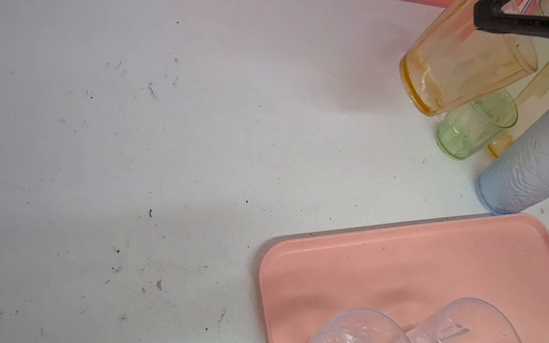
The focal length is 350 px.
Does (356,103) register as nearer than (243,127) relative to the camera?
No

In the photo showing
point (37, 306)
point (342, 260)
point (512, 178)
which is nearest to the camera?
point (37, 306)

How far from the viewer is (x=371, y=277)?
1.124 ft

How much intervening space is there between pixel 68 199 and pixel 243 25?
29.3cm

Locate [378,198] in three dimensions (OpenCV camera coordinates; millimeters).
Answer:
(122, 30, 398)

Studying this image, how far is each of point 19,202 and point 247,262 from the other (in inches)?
7.56

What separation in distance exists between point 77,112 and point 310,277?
0.270 meters

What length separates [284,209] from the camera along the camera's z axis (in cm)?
36.9

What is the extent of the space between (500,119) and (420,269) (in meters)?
0.203

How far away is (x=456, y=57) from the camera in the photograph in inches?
11.36

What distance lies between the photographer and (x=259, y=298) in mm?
316

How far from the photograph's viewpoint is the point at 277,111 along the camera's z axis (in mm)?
435

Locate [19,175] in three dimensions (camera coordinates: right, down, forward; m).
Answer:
(-0.214, 0.007, 0.340)

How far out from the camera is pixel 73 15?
0.446m

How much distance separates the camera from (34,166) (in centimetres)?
34.6

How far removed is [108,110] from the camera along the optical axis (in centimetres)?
39.1

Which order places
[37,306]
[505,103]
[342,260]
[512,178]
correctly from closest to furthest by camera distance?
[37,306]
[342,260]
[512,178]
[505,103]

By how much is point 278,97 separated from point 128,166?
0.184 m

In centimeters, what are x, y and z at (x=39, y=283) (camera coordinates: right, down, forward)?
(-18.0, 8.3, 29.6)

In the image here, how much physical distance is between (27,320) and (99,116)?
18.6 centimetres

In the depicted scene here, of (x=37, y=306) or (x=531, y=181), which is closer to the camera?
(x=37, y=306)

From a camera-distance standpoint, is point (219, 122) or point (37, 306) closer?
point (37, 306)

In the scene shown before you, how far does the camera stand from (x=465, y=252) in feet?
1.239
